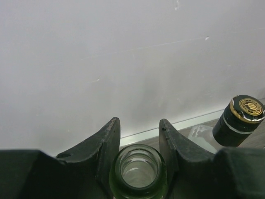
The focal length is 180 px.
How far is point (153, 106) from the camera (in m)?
0.391
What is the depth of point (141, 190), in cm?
9.1
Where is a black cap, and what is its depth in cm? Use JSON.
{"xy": [241, 120], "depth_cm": 14.4}
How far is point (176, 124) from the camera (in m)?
0.464
